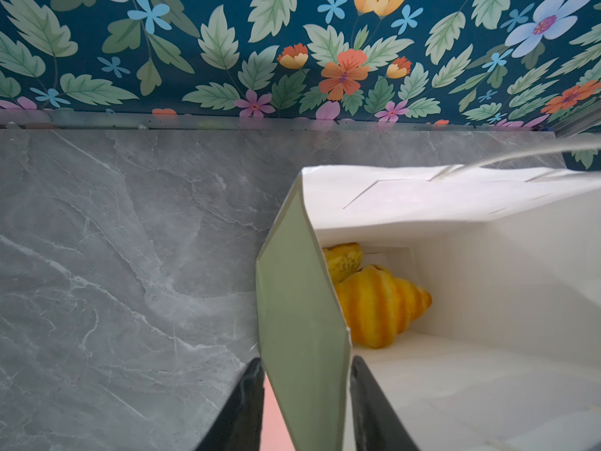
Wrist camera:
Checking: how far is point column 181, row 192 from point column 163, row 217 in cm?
3.9 cm
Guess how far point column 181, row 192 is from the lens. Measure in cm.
34.8 cm
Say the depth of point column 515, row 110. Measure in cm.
50.9 cm
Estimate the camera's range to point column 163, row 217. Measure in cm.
33.6 cm
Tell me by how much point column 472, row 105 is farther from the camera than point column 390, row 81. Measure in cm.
8.1 cm
